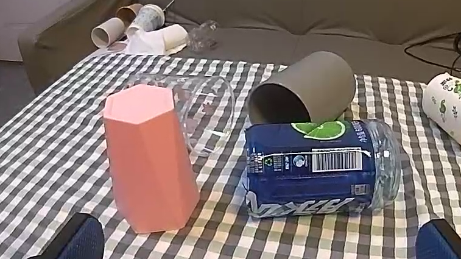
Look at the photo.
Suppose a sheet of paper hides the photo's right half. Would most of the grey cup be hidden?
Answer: yes
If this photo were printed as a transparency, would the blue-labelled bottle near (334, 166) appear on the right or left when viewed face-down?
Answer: left
